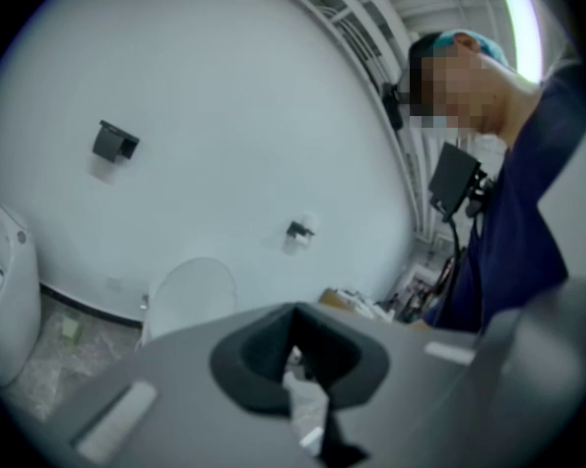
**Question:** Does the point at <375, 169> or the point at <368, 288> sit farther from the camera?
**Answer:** point at <368, 288>

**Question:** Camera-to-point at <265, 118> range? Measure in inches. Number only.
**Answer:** 25.6

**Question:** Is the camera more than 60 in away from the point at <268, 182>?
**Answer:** nope

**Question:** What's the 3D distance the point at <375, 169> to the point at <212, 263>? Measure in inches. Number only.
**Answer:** 63.3

